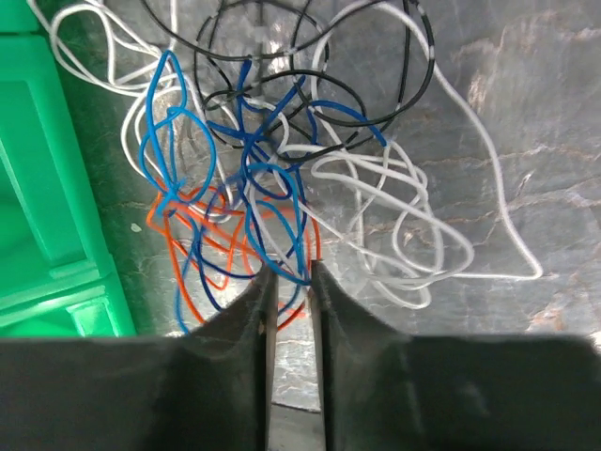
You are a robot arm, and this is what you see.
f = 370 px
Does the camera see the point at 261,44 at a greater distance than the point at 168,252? Nope
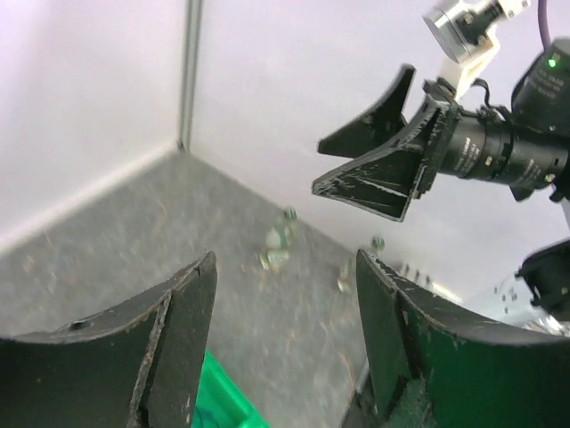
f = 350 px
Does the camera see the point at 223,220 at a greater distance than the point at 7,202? Yep
